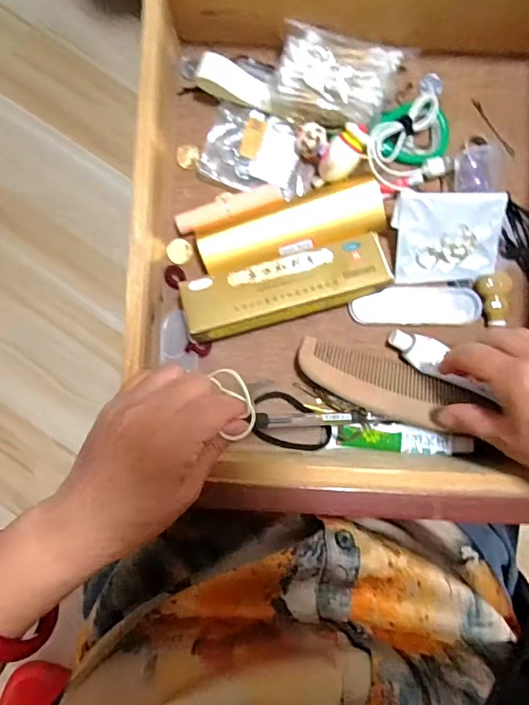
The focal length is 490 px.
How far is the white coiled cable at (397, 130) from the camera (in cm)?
37.5
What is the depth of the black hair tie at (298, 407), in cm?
38.9
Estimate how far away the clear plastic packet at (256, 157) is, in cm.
39.0
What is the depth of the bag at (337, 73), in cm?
36.7
